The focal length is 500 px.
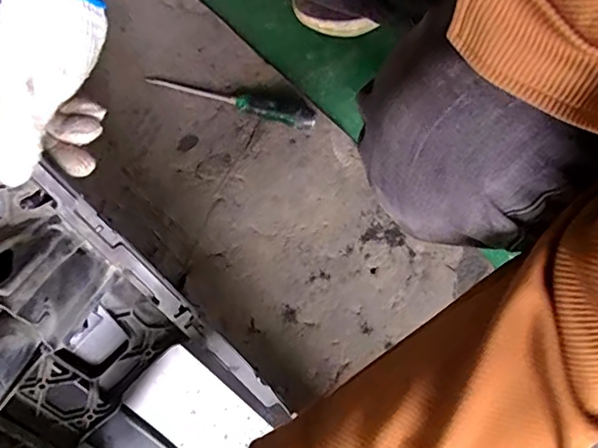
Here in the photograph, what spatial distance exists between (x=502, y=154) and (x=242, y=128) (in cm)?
50.3

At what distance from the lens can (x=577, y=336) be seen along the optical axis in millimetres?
278

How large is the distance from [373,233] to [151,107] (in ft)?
1.22

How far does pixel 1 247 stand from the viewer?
0.39m

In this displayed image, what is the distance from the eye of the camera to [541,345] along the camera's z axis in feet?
0.94

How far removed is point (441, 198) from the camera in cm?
30.7

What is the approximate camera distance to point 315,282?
27.32 inches

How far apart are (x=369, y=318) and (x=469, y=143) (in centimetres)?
43.2

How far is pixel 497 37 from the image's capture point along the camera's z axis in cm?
25.6

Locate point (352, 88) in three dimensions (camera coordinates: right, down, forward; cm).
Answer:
(8.0, -20.3, 75.4)

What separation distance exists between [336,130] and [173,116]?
24.0cm

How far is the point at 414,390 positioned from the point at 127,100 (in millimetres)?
599

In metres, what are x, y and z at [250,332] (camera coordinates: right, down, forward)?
(-0.064, 0.146, 0.677)

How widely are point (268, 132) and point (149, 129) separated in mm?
173

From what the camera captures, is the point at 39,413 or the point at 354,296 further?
the point at 354,296

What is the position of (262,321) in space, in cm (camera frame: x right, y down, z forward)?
(-5.0, 13.2, 68.3)

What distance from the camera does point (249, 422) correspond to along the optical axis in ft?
1.90

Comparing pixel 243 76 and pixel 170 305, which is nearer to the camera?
pixel 170 305

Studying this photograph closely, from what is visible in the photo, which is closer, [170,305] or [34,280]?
[34,280]

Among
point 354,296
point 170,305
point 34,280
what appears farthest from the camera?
point 354,296

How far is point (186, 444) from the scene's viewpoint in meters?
0.55

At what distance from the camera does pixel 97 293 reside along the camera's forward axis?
0.41 meters

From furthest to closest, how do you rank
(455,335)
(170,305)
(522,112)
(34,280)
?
(170,305), (34,280), (455,335), (522,112)
